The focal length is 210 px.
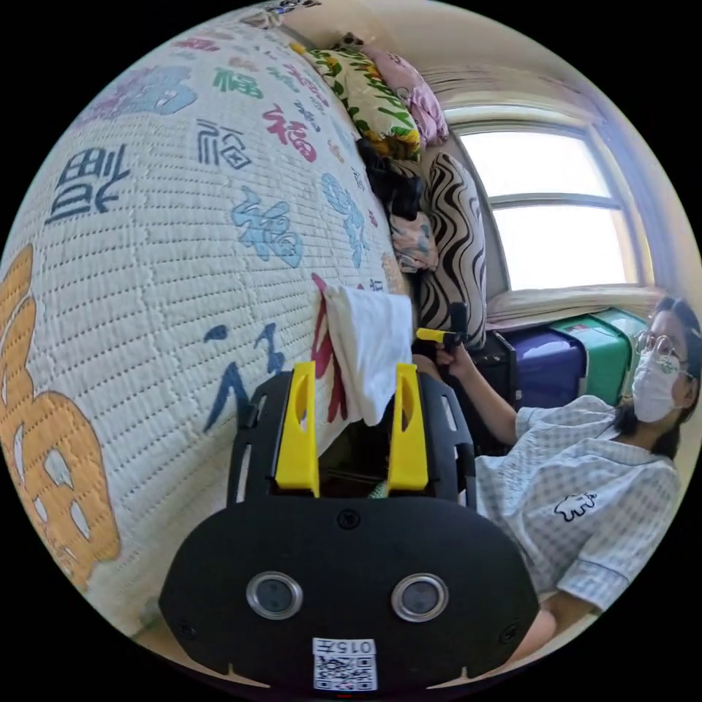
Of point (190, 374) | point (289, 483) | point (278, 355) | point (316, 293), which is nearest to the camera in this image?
point (289, 483)

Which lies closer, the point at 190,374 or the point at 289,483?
the point at 289,483

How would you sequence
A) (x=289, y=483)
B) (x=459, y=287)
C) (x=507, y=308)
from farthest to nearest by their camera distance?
(x=507, y=308) > (x=459, y=287) > (x=289, y=483)

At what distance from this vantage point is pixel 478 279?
2.910 ft

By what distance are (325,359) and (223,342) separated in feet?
0.498

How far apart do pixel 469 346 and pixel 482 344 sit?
102 millimetres

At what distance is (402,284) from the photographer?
0.782m

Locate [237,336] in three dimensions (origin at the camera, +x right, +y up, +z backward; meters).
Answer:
(-0.110, 0.021, -0.175)

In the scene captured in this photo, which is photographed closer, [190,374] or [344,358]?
[190,374]

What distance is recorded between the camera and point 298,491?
0.200ft

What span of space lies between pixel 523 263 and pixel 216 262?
2.144 metres

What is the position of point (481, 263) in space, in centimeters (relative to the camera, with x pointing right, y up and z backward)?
(68.0, 50.8, -90.5)

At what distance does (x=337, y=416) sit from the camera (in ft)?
0.999

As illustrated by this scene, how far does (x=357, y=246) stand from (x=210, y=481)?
0.484m

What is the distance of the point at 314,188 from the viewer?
294mm

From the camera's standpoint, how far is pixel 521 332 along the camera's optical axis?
3.756ft

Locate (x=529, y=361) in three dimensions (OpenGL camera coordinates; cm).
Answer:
(92.2, -1.4, -84.5)

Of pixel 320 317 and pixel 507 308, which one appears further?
pixel 507 308

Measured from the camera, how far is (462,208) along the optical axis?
838mm

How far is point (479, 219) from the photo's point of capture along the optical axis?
90.4 centimetres

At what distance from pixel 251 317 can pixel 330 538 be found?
19.8 cm

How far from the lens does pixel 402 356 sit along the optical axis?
438mm

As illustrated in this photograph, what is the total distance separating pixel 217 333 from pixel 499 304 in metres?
1.668
